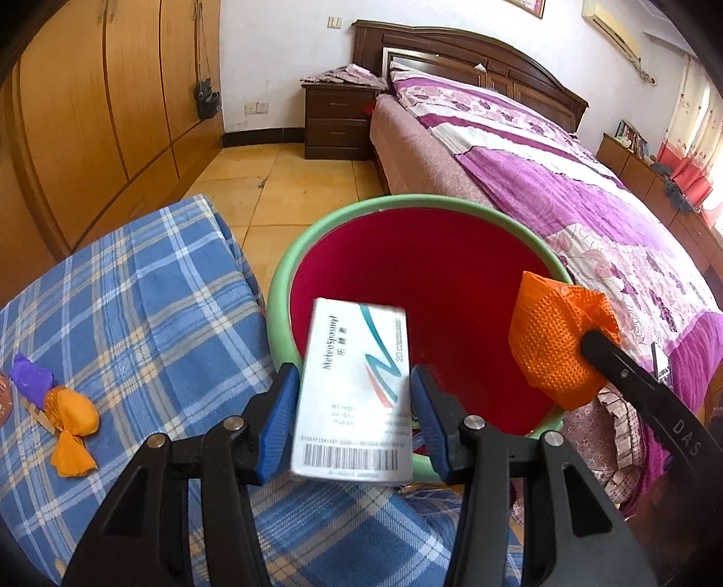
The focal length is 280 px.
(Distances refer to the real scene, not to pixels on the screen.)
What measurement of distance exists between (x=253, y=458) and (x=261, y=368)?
0.354 ft

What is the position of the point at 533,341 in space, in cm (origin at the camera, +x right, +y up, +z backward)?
(10.7, -2.6, -14.3)

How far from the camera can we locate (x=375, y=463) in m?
0.09

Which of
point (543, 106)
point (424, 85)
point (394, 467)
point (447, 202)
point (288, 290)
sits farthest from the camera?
point (543, 106)

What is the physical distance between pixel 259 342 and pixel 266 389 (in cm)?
3.5

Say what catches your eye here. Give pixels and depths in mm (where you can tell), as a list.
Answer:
- blue plaid cloth [149,294]: 190 mm
- white medicine box [357,389]: 108 mm
- bed [588,203]: 611 mm
- wardrobe [91,113]

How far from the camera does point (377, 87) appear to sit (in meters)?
1.30

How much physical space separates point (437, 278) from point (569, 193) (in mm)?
664

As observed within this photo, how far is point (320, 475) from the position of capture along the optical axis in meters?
0.08

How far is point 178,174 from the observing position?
3.680 feet

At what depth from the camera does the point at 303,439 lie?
0.302 ft

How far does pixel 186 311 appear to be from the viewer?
185mm

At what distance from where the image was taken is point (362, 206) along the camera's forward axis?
0.24 metres

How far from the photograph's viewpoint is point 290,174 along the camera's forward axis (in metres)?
1.48

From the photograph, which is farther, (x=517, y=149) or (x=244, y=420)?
(x=517, y=149)

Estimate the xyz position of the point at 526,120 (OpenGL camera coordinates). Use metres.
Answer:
(1.092, 1.160, -1.277)

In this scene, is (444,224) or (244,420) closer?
(244,420)

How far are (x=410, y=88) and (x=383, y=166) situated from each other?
1.992ft
